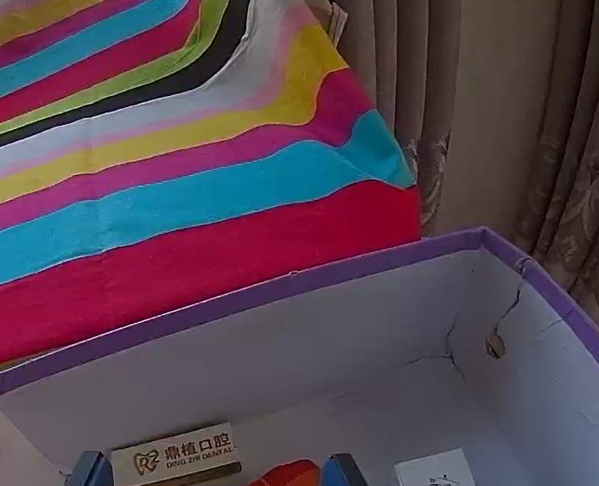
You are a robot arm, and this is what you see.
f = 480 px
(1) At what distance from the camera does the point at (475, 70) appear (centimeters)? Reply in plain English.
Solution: The point at (475, 70) lies at roughly 69.1 centimeters from the camera.
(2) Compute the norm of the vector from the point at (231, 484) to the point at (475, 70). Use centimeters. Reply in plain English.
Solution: distance from the point at (231, 484) to the point at (475, 70) is roughly 68.1 centimeters
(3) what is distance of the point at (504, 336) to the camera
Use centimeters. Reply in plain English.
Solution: In camera coordinates, the point at (504, 336) has a depth of 27.7 centimeters.
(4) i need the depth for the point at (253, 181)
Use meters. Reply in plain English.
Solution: From where the picture was taken, the point at (253, 181) is about 0.318 meters away.
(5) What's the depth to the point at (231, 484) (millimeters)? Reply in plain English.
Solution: The depth of the point at (231, 484) is 257 millimeters.
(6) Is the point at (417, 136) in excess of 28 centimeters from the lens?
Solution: Yes
